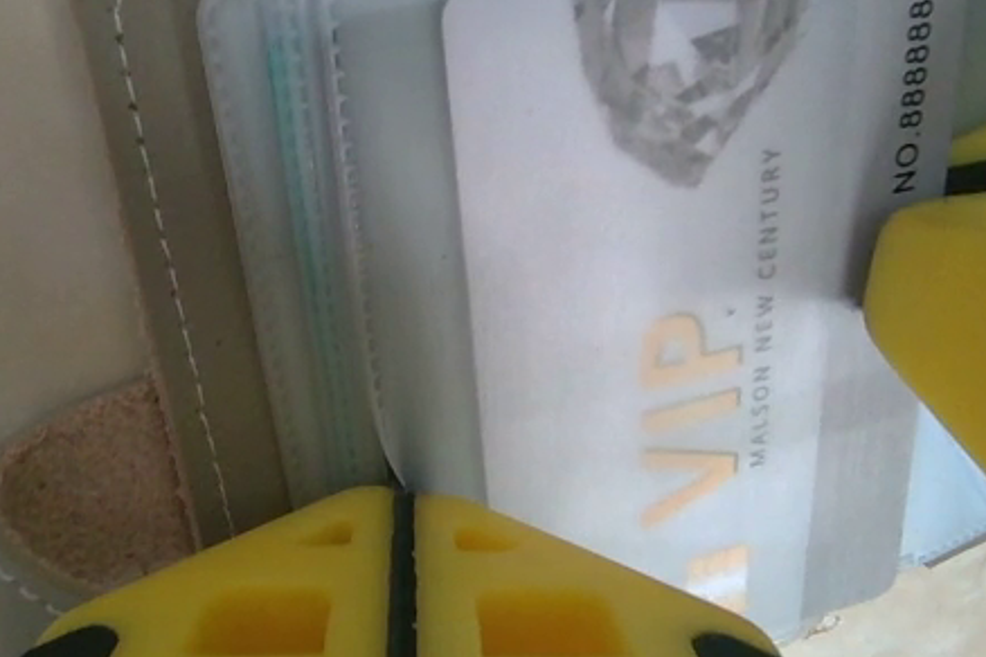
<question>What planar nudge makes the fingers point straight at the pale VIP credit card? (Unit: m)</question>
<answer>right by 0.029 m, up by 0.041 m</answer>
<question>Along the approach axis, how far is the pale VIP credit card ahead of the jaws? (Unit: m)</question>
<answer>0.015 m</answer>
